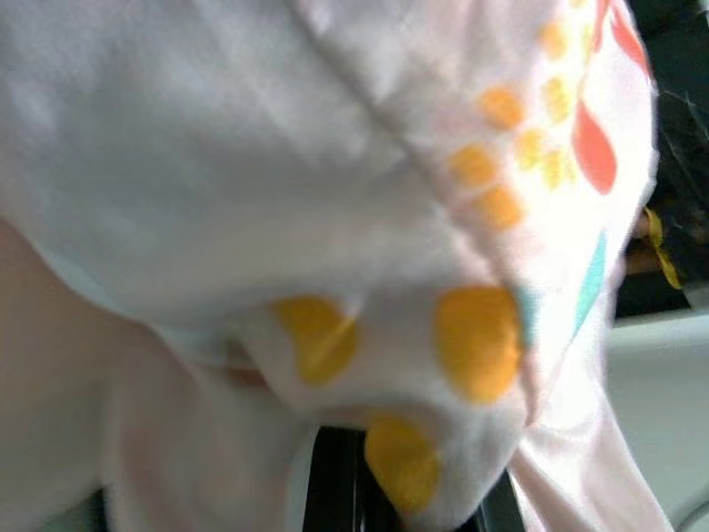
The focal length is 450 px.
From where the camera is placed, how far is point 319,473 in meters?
0.07

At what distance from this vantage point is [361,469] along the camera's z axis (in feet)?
0.21

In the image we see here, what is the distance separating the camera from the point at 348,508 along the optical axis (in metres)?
0.06
